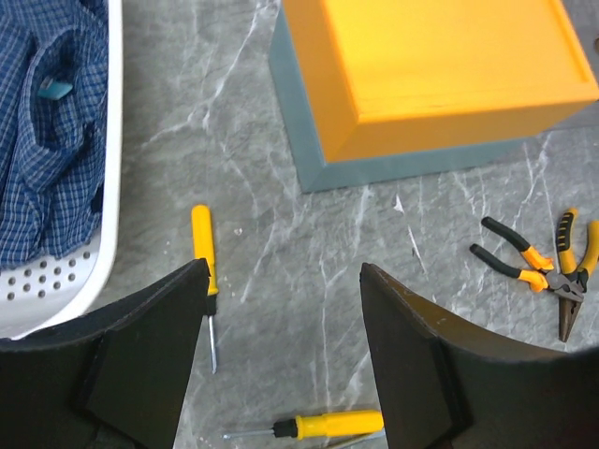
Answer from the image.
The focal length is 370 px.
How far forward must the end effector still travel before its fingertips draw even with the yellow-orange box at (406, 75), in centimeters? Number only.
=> 16.7
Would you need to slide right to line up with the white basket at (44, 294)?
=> No
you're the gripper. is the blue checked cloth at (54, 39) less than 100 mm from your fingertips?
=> No
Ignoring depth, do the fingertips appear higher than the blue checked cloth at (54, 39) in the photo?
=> No
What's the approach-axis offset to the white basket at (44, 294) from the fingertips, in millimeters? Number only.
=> 62
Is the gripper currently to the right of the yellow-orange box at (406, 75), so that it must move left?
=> No
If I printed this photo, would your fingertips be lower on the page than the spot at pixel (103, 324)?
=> No
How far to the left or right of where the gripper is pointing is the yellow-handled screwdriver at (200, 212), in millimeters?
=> left 84
